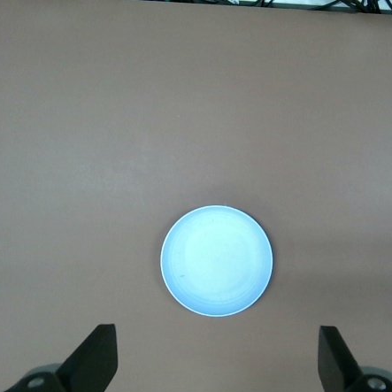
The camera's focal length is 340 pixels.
[request] What's the distance from my viewpoint to the blue plate at (217, 260), in centimeters?
[reply] 63.2 cm
[request] Could you tell me the width of the blue plate at (217, 260), in centimeters?
[reply] 20.2 cm
